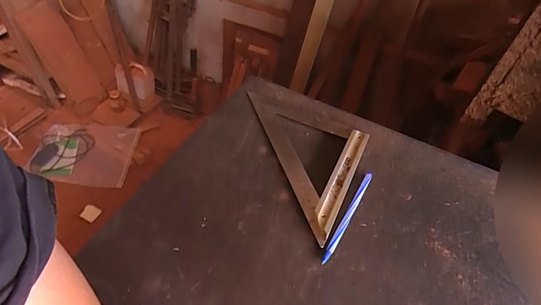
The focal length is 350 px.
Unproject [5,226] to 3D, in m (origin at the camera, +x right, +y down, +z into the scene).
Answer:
(-0.134, 0.037, 0.175)

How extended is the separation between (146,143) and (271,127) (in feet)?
3.675

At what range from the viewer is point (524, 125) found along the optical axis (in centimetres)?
63.4

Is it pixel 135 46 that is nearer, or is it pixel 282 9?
pixel 282 9

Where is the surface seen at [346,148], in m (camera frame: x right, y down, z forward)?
(0.099, -0.006, 0.456)

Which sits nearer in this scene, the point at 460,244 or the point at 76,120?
the point at 460,244

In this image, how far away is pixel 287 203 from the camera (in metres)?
0.405

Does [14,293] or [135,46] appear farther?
[135,46]

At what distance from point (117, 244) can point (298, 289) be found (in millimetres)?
189

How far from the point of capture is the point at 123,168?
134.2 centimetres

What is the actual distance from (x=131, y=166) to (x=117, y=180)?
0.076 meters

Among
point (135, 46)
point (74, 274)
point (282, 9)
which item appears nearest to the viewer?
point (74, 274)

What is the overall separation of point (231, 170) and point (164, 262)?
0.133 meters

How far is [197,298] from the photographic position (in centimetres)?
32.7

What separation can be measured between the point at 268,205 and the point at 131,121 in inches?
49.86

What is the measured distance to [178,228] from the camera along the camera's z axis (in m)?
0.370

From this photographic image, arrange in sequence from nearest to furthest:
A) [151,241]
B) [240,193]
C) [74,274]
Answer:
[74,274], [151,241], [240,193]

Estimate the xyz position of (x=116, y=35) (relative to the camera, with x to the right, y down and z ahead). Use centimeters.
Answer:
(-61.4, -46.7, 138.5)

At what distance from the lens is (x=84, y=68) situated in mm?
1448

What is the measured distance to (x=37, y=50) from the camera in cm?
133.8

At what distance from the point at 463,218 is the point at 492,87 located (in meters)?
0.342

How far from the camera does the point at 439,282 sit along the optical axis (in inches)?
14.18

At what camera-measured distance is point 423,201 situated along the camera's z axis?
42.8 centimetres
